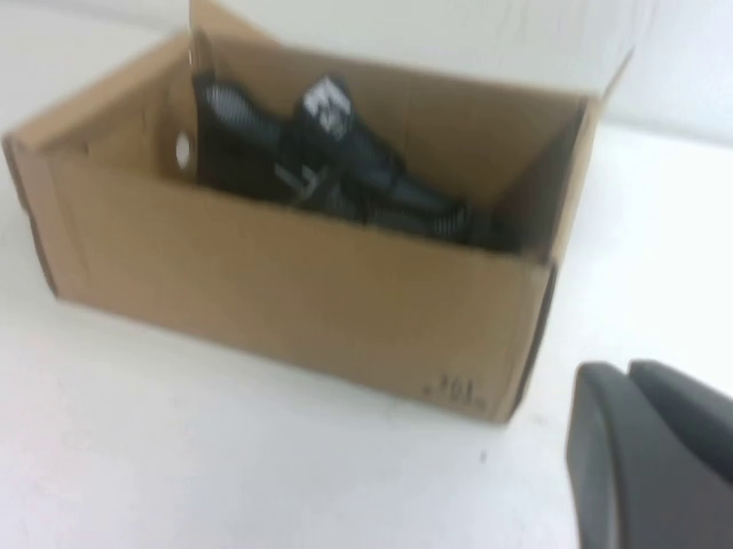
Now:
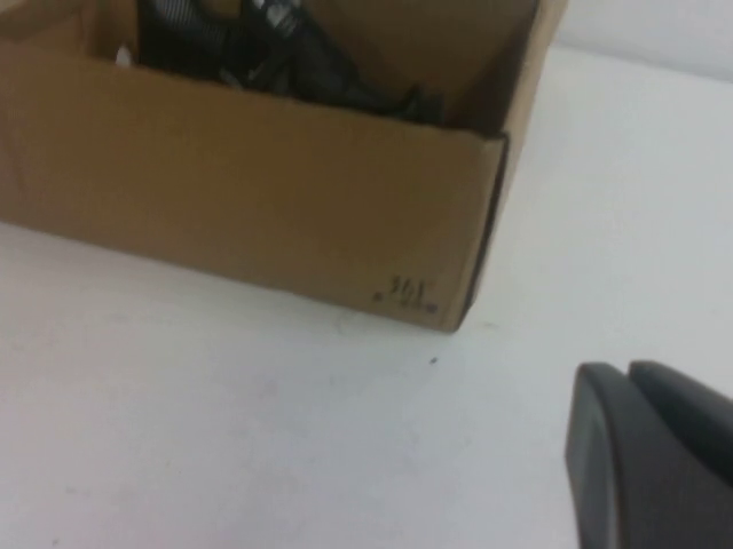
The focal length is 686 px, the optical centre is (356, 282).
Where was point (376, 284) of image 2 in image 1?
[426, 380]
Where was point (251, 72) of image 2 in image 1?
[304, 171]
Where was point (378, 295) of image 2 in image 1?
[428, 389]
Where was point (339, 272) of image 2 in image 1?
[391, 369]
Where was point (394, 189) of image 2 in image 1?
[443, 300]
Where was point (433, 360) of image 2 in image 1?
[483, 456]
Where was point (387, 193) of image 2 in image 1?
[437, 303]
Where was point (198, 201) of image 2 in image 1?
[258, 304]
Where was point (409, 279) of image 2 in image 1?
[459, 378]
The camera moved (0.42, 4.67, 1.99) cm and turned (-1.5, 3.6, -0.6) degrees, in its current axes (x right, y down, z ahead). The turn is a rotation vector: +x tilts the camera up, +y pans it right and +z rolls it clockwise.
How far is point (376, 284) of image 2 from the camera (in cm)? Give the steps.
Same point in image 1: (426, 380)
Lens distortion: small
Without the rotation = (426, 380) rotated by (1.5, -3.6, 0.6) degrees = (382, 362)
Shift in y = 362 − 284 = 78 px
Pixels from centre = 362 − 282 = 80 px
Depth = (focal length × move down − pixels from centre × move ahead) / shift = (686 × 4.67 − 80 × 1.99) / 78 = (3203.62 − 159.2) / 78 = 3044.42 / 78 = 39.0 cm
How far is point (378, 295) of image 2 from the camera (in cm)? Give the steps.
Same point in image 1: (428, 389)
Lens distortion: small
Without the rotation = (428, 389) rotated by (1.5, -3.6, 0.6) degrees = (383, 371)
Shift in y = 371 − 295 = 76 px
Pixels from centre = 371 − 282 = 89 px
Depth = (focal length × move down − pixels from centre × move ahead) / shift = (686 × 4.67 − 89 × 1.99) / 76 = (3203.62 − 177.11) / 76 = 3026.51 / 76 = 39.8 cm
